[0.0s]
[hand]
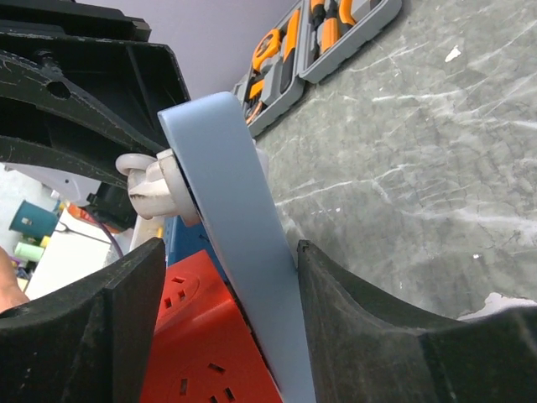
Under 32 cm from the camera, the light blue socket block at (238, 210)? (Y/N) Y
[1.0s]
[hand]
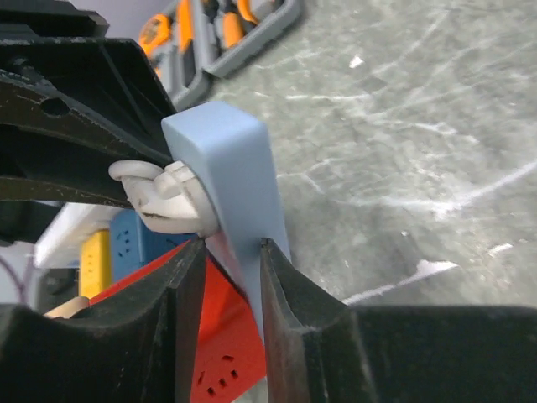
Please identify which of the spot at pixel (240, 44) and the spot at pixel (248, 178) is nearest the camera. the spot at pixel (248, 178)
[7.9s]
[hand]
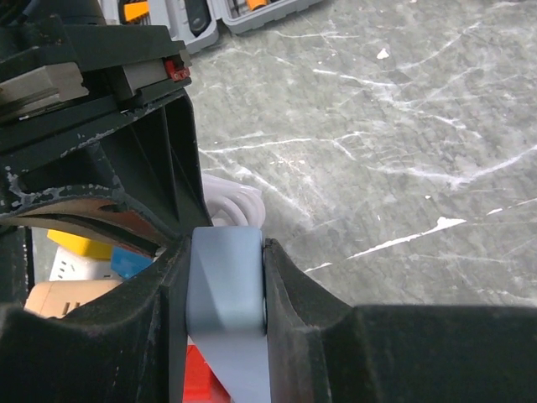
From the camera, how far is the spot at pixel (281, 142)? 36.8 cm
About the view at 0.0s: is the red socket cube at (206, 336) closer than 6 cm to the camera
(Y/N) N
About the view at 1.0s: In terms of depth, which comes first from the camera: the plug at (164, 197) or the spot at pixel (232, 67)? the plug at (164, 197)
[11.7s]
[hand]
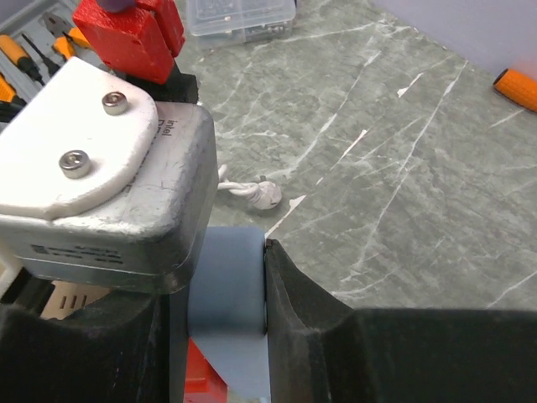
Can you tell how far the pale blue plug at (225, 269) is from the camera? 12.9 cm
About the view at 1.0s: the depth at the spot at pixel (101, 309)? 7.4 cm
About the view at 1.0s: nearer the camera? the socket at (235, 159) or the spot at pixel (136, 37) the socket at (235, 159)
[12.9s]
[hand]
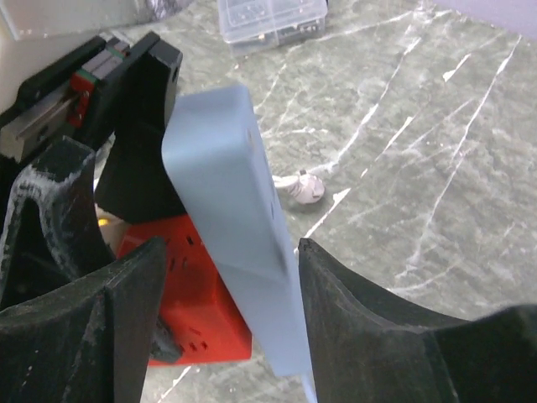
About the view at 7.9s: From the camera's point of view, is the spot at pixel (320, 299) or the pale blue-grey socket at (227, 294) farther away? the pale blue-grey socket at (227, 294)
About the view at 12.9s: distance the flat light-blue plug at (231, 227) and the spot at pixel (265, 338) 7.2 cm
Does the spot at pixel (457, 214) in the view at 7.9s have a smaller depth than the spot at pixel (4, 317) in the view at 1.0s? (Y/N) N
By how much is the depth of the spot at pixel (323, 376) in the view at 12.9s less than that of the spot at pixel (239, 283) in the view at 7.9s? 2.5 cm
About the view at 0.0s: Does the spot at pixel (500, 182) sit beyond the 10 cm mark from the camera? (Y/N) Y
